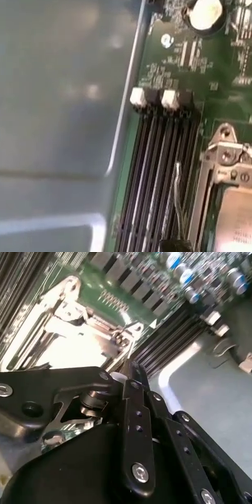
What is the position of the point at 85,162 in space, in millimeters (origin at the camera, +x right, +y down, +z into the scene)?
(-22, 20, 180)

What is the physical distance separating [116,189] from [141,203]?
0.74 inches

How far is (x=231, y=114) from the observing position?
0.172m

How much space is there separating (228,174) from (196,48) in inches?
2.98

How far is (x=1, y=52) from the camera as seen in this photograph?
132mm

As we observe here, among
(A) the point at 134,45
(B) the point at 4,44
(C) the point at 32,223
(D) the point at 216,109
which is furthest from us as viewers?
(A) the point at 134,45

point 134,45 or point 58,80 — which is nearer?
point 58,80

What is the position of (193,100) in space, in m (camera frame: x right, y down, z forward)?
(0.035, -0.013, 0.170)

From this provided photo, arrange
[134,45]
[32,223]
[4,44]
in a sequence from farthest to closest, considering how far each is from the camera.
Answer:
[134,45] > [32,223] > [4,44]

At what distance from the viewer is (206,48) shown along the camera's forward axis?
0.612 ft

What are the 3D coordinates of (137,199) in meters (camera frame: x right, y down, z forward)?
(0.007, 0.044, 0.192)

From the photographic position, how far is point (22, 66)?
141 mm

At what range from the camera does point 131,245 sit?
0.620 ft

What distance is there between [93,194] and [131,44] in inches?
3.70

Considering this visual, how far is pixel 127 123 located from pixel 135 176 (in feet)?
0.109

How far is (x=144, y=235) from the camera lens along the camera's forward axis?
0.186 meters

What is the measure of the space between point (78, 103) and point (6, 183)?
55 mm

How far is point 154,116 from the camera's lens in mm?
189

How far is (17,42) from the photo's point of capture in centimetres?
13.8

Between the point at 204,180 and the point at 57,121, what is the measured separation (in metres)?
0.082

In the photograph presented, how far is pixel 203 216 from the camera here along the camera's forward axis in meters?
0.165

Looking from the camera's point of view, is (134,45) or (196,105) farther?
(134,45)
